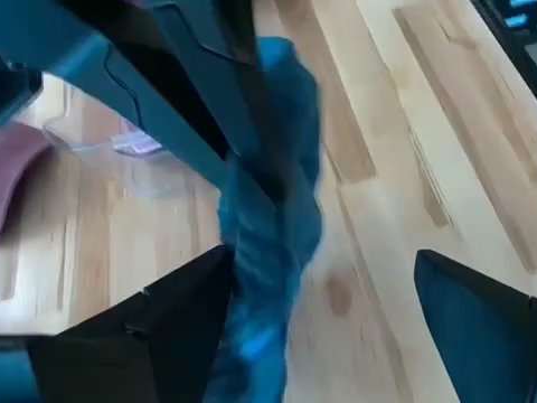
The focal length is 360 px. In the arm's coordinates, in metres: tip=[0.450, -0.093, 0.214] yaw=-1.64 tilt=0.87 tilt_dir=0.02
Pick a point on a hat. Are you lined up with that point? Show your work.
Hat: pixel (269, 224)
Where the gripper would land if lowered vertically: (340, 357)
Gap right in the picture ≈ -0.015 m
Gap up in the picture ≈ 0.005 m
Picture right, in the arm's axes = (cos(yaw), sin(yaw)) = (cos(-1.64), sin(-1.64)) = (-0.069, -0.998)
Picture up, in the arm's axes = (-sin(yaw), cos(yaw)) = (0.998, -0.069)
Move = gap right × picture right + gap up × picture up = -0.015 × (-0.069, -0.998) + 0.005 × (0.998, -0.069) = (0.006, 0.015) m
New position = tip + move = (0.450, -0.093) + (0.006, 0.015) = (0.456, -0.078) m
Length of the move = √(0.006² + 0.015²) = 0.016 m
Lined up (within 0.02 m)? 0.016 < 0.02, so yes
